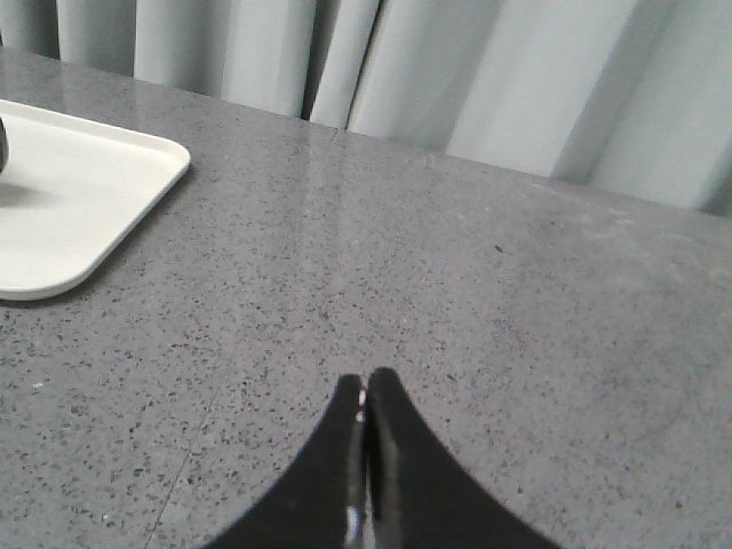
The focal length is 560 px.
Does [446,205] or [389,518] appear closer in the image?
[389,518]

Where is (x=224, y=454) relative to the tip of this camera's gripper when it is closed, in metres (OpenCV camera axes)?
(-0.066, 0.054, 0.136)

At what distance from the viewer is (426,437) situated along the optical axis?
3.41 inches

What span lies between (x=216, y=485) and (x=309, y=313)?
127mm

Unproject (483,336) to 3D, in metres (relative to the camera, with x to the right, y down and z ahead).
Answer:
(0.073, 0.048, 0.362)

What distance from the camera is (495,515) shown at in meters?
0.067

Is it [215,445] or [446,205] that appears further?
[446,205]

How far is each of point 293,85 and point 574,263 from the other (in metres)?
0.353

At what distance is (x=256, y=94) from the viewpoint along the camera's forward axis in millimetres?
627

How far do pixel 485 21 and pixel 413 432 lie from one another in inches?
22.28

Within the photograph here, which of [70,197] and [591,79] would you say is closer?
[70,197]

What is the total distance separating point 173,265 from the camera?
361 mm

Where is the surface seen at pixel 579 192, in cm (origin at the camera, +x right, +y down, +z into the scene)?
(22.5, -7.5, 60.6)

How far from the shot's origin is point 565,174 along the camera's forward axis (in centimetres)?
64.2

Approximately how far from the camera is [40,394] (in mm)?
261

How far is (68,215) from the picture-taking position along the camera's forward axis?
381 millimetres

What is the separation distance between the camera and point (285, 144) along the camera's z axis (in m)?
0.560

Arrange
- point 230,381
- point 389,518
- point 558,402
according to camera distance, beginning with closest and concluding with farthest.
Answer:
point 389,518
point 230,381
point 558,402

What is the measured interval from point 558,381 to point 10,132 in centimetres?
46.2

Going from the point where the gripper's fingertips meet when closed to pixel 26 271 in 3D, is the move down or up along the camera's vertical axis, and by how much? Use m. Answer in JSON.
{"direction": "up", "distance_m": 0.026}

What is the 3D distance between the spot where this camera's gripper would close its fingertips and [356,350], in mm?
211

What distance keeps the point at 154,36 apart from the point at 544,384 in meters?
0.532

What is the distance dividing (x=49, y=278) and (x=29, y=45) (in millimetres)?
448

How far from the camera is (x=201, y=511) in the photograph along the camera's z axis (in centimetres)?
22.9

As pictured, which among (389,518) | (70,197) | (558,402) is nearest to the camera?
(389,518)

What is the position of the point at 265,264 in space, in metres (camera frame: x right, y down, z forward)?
(-0.071, 0.002, 0.382)

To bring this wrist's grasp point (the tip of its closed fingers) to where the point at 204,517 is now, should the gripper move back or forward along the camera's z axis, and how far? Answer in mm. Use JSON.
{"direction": "forward", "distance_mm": 109}
